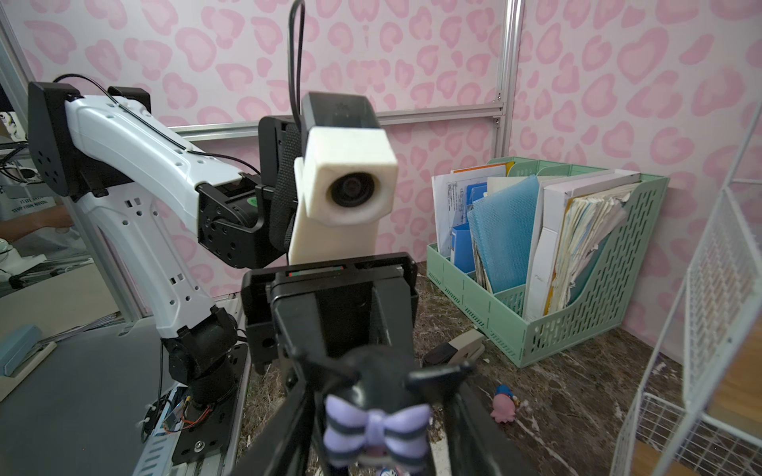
Input: Would you say the toy at 378,411 is less than 5 cm from the gripper's fingertips?
(A) Yes
(B) No
Output: A
